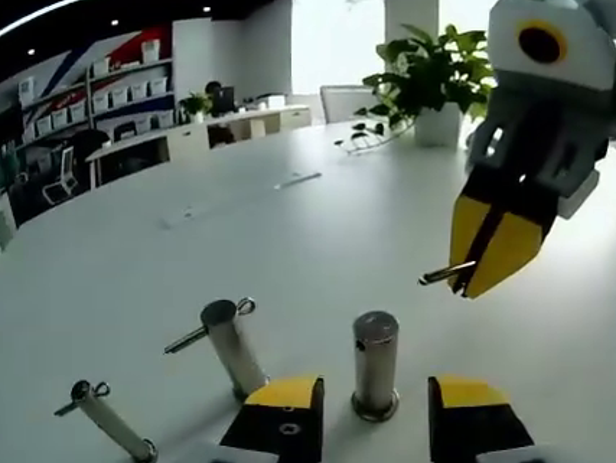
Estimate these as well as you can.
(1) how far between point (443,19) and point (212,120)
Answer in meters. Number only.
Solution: 2.393
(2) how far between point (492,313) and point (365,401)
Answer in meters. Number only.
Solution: 0.128
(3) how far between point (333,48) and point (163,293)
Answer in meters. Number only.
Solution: 3.866
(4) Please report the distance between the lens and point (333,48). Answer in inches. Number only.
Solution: 130.8
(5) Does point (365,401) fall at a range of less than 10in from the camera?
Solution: Yes
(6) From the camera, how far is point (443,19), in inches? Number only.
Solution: 80.3
